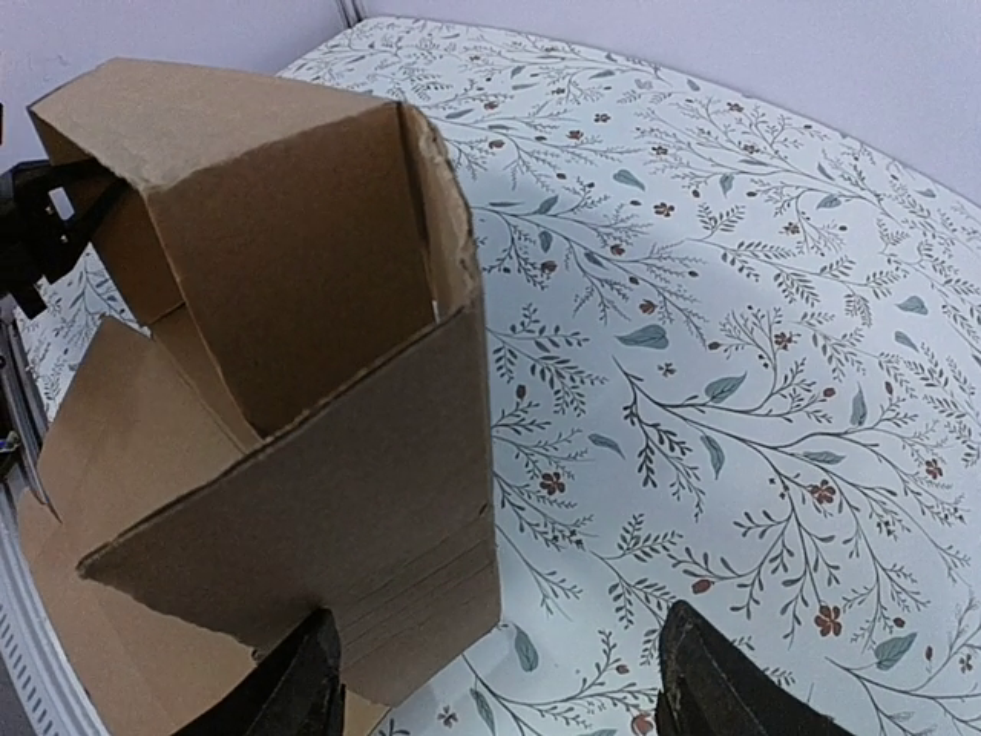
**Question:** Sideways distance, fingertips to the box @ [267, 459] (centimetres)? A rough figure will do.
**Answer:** 3 centimetres left

